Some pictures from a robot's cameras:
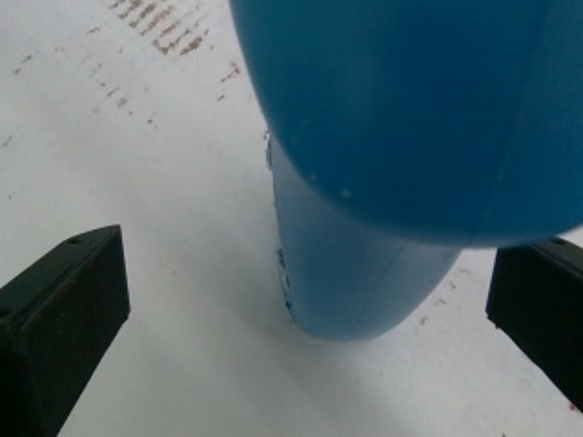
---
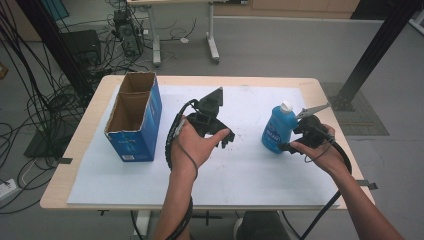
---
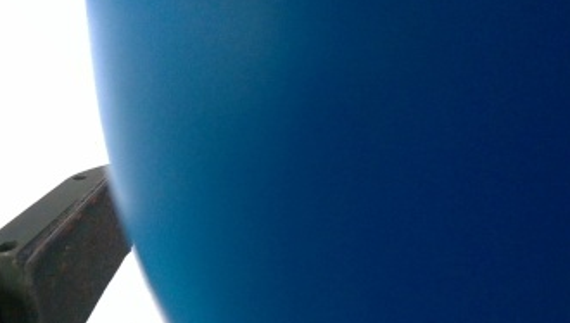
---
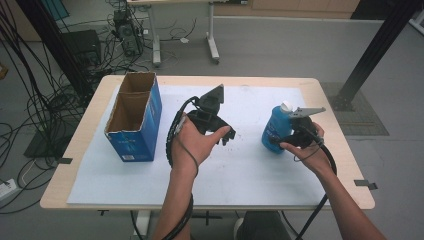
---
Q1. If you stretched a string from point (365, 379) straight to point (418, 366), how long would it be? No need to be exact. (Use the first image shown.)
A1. roughly 0.02 m

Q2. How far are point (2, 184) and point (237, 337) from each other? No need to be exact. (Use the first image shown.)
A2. 0.15 m or so.

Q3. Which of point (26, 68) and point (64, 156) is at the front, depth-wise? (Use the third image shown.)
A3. Point (64, 156) is nearer.

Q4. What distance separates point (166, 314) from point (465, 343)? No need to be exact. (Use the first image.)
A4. The distance is about 0.13 m.

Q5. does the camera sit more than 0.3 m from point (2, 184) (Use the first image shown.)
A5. no

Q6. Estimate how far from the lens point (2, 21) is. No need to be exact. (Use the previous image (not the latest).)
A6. Its depth is about 0.25 m.

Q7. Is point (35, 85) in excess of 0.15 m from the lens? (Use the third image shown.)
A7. yes

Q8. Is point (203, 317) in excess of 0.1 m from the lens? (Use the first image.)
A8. yes

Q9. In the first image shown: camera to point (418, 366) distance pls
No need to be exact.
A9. Somewhere near 0.17 m.

